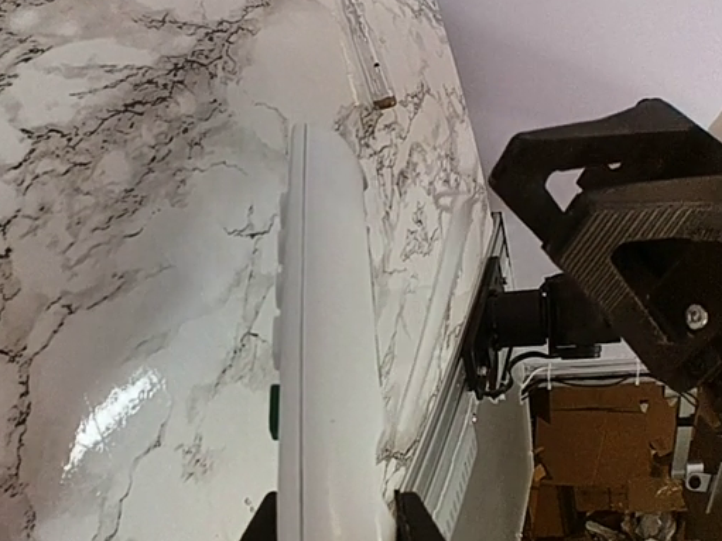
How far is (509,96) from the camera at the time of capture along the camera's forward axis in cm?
58.3

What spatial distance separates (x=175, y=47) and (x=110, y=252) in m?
0.080

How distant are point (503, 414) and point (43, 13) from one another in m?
0.619

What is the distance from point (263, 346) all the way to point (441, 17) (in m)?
0.503

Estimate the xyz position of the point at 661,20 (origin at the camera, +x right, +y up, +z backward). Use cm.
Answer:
(38.3, 31.1, -46.3)

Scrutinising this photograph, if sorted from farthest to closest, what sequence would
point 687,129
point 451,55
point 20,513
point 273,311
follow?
1. point 451,55
2. point 273,311
3. point 687,129
4. point 20,513

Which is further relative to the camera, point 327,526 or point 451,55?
point 451,55

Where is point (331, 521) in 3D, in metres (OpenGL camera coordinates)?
(-0.004, -0.037, -0.064)

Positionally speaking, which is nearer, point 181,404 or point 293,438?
point 293,438

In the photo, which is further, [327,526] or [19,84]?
[19,84]

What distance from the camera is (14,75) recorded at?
9.5cm

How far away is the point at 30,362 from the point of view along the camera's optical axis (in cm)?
9.7

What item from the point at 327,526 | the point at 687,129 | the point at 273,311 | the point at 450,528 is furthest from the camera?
the point at 450,528

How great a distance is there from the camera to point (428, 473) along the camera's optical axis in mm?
335

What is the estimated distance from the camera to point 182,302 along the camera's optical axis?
0.483 feet

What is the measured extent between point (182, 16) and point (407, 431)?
0.270 metres

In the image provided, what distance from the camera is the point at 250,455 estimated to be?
168 millimetres

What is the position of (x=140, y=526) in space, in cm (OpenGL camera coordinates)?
(-6.6, -7.8, -11.9)

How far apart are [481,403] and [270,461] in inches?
13.79

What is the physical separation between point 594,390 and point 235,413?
7.753ft

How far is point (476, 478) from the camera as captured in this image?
17.98 inches

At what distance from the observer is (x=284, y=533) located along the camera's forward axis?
0.205 ft

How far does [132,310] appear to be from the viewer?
5.07 inches
